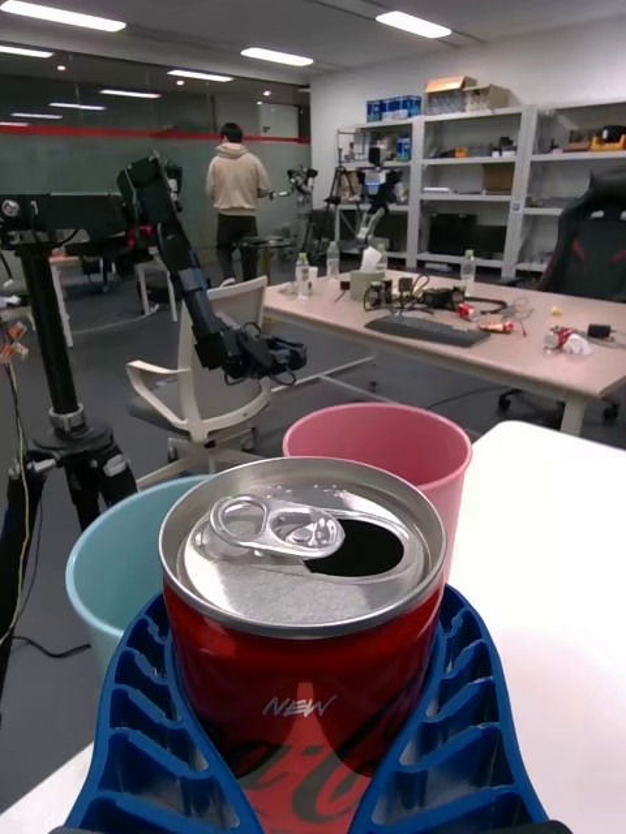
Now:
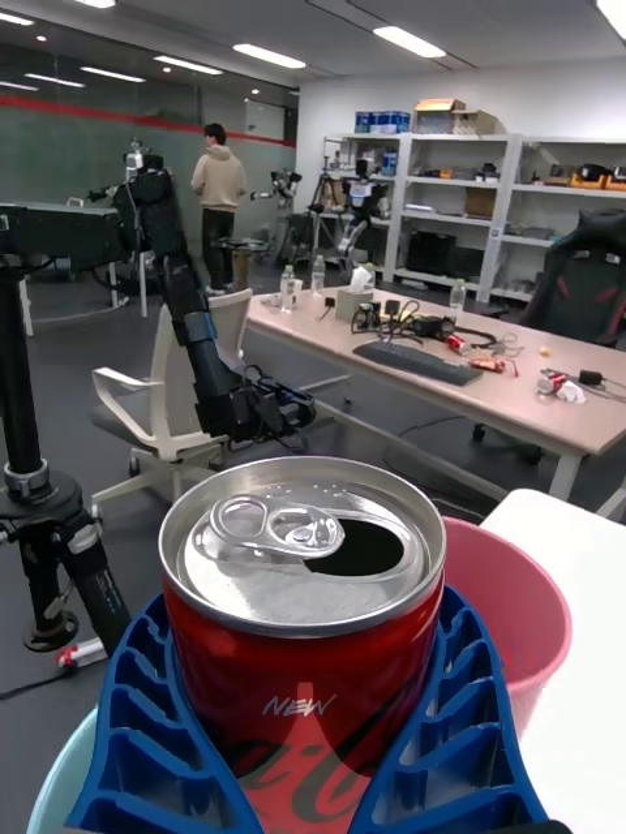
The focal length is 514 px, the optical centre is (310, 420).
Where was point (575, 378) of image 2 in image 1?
[584, 332]
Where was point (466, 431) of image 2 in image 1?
[492, 402]
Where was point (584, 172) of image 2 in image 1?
[605, 134]
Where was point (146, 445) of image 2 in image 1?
[179, 428]
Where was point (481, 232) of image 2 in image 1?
[502, 208]
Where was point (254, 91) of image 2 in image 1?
[266, 93]
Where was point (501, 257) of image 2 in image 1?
[524, 231]
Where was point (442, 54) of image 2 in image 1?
[448, 32]
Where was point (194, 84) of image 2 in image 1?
[207, 93]
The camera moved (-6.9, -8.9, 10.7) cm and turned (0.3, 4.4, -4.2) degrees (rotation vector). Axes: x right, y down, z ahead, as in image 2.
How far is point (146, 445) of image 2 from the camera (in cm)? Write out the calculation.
Same point in image 1: (179, 428)
Lens distortion: small
Without the rotation = (179, 428) rotated by (-0.3, -4.4, 4.2) degrees = (136, 420)
Parallax in y = 420 - 445 = -25 px
Pixels from centre = 420 - 420 = 0 px
Depth = (focal length × move down - pixels from centre × move ahead) / parallax = (514 × (-8.9) - 0 × 10.7) / (-25) = (-4574.6 - 0) / (-25) = -4574.6 / (-25) = 183.0 cm
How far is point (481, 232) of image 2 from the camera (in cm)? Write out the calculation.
Same point in image 1: (502, 208)
Lens distortion: small
Without the rotation = (502, 208) rotated by (-0.3, -4.4, 4.2) degrees = (472, 229)
Parallax in x = 472 - 481 = -9 px, too small to triangulate
Depth by eye ≈ 667.6 cm
